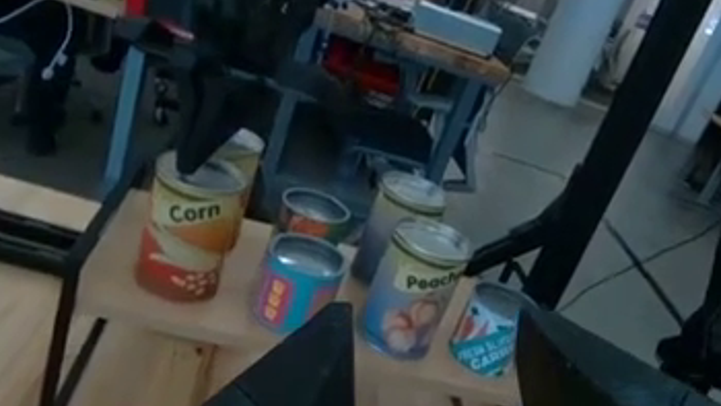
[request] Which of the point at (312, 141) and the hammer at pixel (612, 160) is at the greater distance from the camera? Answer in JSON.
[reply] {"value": null}
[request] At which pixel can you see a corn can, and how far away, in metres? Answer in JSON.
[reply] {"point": [182, 235], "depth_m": 0.50}
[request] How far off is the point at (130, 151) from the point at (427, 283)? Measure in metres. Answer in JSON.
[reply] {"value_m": 2.65}
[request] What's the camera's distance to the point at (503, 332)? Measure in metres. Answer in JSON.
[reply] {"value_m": 0.54}
